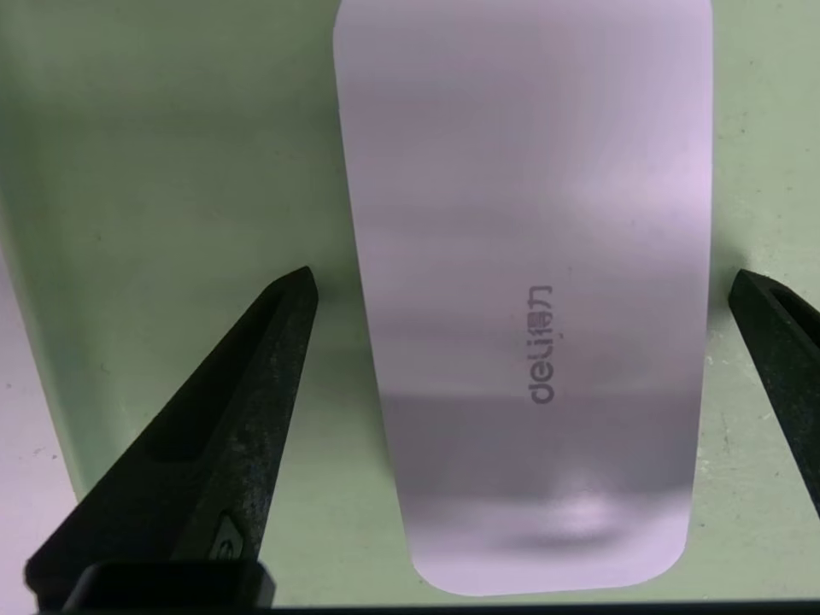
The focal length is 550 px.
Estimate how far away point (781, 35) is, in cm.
11.0
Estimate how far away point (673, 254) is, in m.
0.093
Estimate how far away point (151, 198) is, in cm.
11.9
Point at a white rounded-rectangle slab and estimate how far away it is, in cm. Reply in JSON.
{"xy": [527, 103], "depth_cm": 8.7}
